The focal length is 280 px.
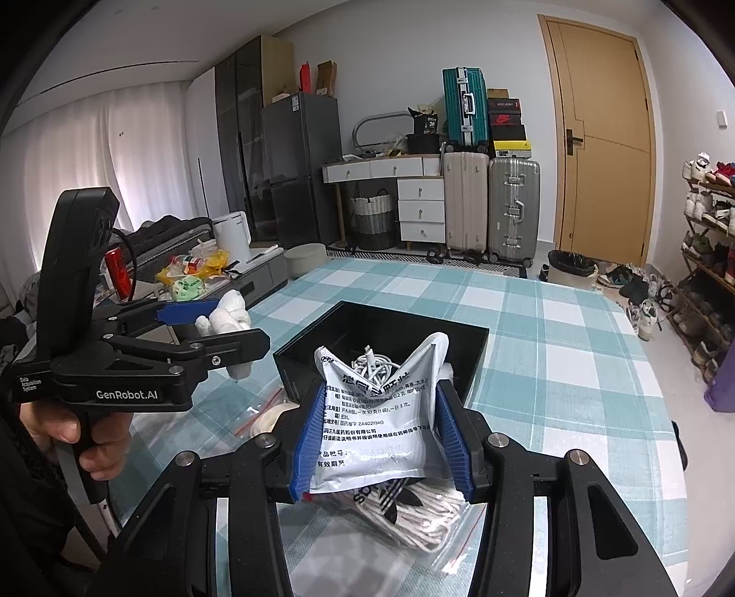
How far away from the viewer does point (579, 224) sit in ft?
5.861

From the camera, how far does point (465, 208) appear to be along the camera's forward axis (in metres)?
1.738

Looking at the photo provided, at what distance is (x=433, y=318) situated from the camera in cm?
28.6

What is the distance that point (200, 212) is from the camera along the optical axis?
9.469 ft

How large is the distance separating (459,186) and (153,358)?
6.287ft

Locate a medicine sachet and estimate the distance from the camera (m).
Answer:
(381, 413), 0.121 m

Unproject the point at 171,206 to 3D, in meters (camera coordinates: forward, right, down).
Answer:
(2.596, -2.624, -1.402)

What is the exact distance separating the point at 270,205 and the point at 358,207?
101.9 cm

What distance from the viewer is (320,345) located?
30.9 centimetres

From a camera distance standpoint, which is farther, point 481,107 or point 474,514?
point 481,107

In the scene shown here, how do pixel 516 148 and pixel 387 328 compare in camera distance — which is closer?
pixel 387 328

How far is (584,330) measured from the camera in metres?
0.361

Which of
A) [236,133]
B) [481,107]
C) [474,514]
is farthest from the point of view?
[236,133]

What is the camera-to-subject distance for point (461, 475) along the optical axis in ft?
0.236

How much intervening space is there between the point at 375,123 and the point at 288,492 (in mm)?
2576

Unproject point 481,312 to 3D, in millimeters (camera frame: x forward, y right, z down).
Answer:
(434, 161, -10)

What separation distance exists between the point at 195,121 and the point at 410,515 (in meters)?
3.950

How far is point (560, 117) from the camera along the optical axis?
4.630 feet
